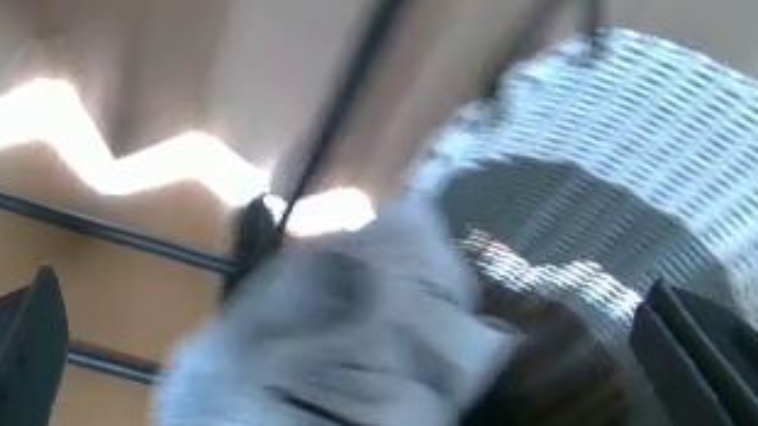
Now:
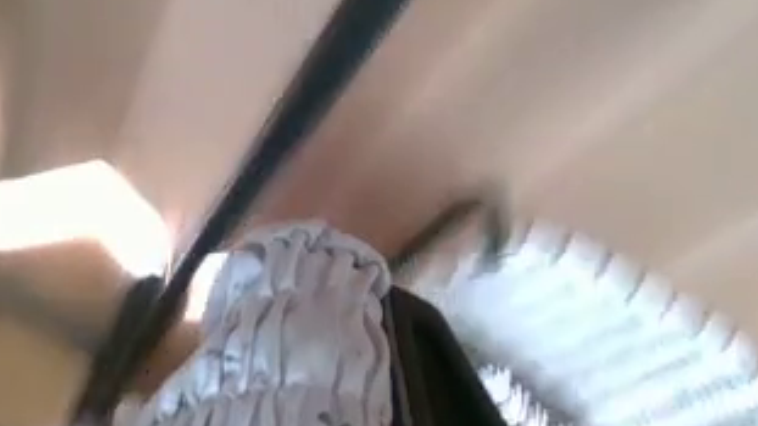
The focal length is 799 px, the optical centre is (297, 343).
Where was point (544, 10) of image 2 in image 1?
out of view
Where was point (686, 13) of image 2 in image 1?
out of view
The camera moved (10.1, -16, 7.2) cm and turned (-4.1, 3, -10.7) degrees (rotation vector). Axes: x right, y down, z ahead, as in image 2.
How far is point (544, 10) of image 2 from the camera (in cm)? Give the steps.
Match in image 1: out of view, so can't triangulate
Depth by eye ≈ 50.8 cm
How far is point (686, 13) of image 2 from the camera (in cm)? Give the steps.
Match in image 1: out of view, so can't triangulate
Depth by eye ≈ 48.9 cm
